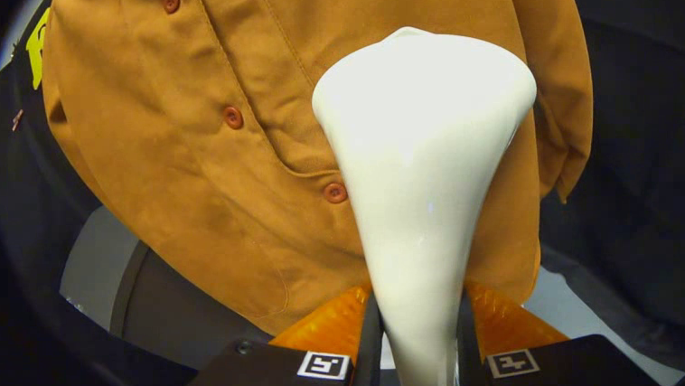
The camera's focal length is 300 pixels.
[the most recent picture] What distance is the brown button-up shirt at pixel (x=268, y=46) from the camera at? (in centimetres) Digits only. 14.4
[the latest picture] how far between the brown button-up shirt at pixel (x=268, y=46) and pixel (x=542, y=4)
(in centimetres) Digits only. 17.3
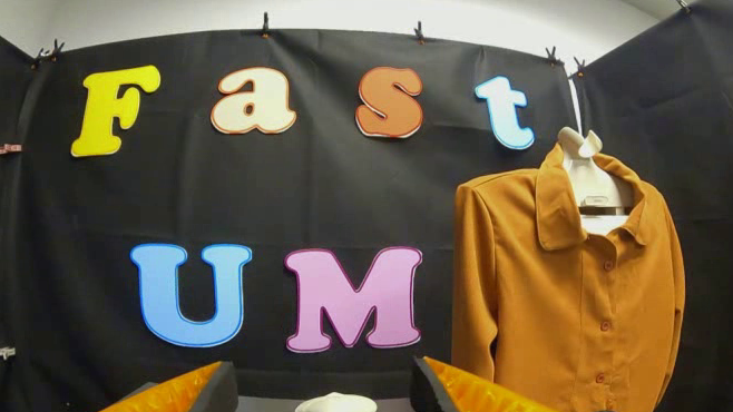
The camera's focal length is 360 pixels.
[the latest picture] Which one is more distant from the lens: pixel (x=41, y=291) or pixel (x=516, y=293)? pixel (x=41, y=291)
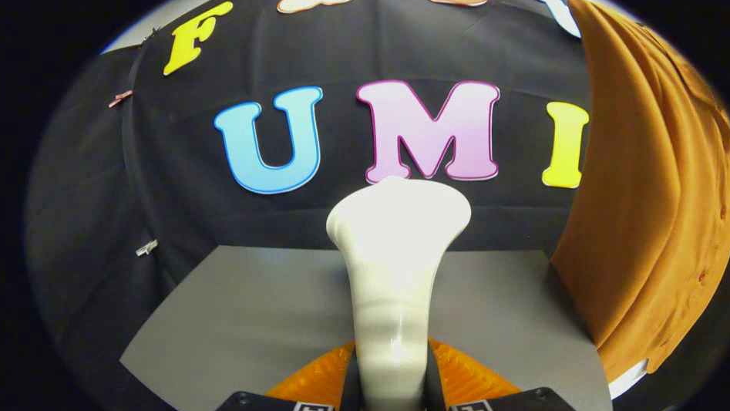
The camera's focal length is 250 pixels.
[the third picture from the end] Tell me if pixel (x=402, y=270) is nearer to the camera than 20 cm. yes
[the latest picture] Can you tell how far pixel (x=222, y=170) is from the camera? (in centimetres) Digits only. 68.9
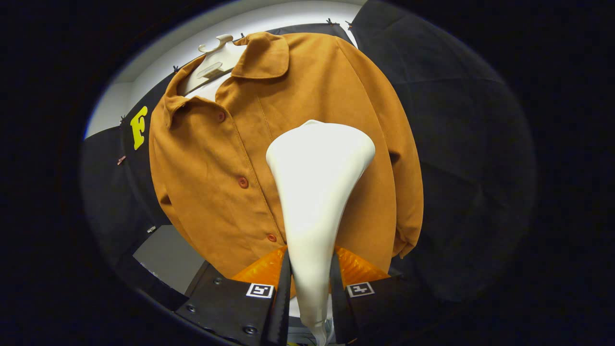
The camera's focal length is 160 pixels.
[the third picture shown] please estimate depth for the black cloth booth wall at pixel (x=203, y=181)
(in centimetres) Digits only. 70.6
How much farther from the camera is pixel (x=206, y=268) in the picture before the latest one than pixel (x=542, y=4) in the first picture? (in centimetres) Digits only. 22.4
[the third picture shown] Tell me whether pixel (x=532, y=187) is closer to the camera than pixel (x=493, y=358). no
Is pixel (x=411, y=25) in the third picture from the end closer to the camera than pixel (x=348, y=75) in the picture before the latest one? no
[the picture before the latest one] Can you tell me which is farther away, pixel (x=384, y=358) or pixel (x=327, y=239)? pixel (x=327, y=239)
